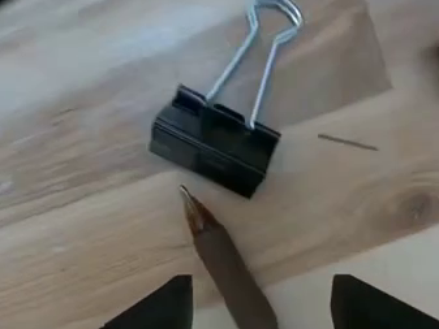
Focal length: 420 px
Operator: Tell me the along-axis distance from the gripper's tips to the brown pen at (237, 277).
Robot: 1.6 centimetres
